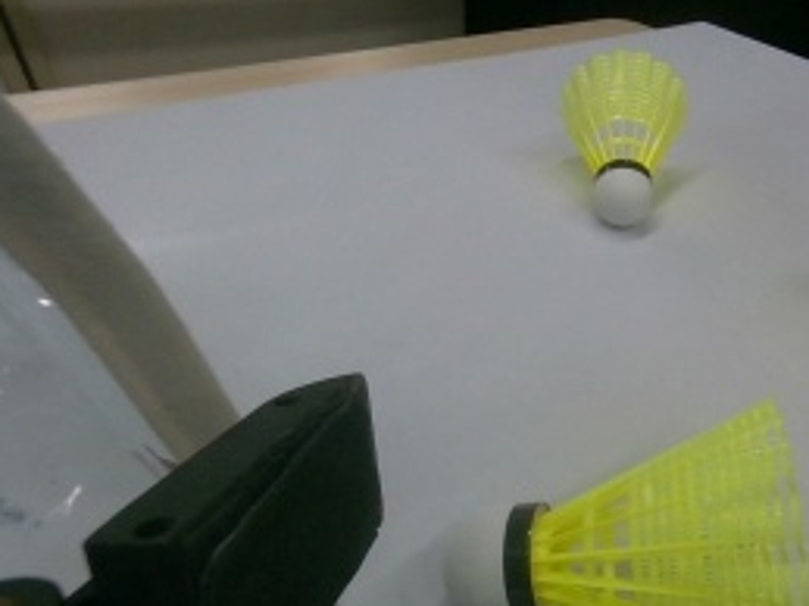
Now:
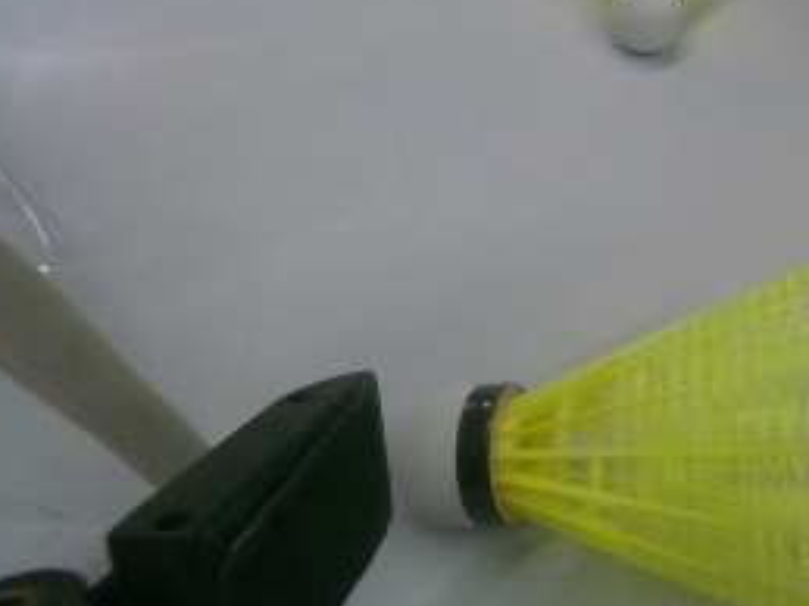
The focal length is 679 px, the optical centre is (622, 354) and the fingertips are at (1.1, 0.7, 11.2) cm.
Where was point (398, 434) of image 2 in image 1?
[455, 543]
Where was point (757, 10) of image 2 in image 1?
[712, 189]
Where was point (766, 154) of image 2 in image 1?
[728, 308]
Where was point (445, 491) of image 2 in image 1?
[493, 591]
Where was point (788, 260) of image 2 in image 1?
[753, 396]
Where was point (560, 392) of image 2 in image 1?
[584, 506]
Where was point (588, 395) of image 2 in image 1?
[607, 507]
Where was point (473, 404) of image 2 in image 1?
[514, 519]
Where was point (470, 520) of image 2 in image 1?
out of view
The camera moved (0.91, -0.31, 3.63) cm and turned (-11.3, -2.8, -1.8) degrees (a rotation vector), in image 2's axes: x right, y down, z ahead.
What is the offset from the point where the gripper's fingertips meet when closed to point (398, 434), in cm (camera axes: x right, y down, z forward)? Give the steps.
In image 1: (455, 543)
Lens distortion: small
Without the rotation = (455, 543) rotated by (11.3, 2.8, 1.8) degrees = (491, 399)
Disparity in x = 491 - 398 = 93 px
Pixels from centre = 491 - 622 = -131 px
Depth = (focal length * move right - pixels from centre * move ahead) / disparity = (679 * 0.91 - (-131) * 3.63) / 93 = (617.89 - (-475.53)) / 93 = 1093.42 / 93 = 11.8 cm
Right of the camera = (x - centre x) * depth / focal length = (398 - 622) * 11.8 / 679 = -3.9 cm
Down from the camera = (y - centre y) * depth / focal length = (434 - 354) * 11.8 / 679 = 1.4 cm
From the fingertips = (right, down, depth) - fingertips = (-3.9, 1.4, 11.8) - (1.1, 0.7, 11.2) = (-5.0, 0.7, 0.6) cm
If I closed now, would that point be between the fingertips? maybe
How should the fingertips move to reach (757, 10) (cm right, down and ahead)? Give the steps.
In image 1: (712, 189)
Lens distortion: small, but there's too little parallax to triangulate reliably
Depth by eye ~ 29.5 cm
Right of the camera ~ 5.9 cm
Down from the camera ~ -15.1 cm
From the fingertips = (right, down, depth) - fingertips = (5.9, -15.1, 29.5) - (1.1, 0.7, 11.2) = (4.8, -15.8, 18.3) cm
If I closed now, would that point be between the fingertips? no
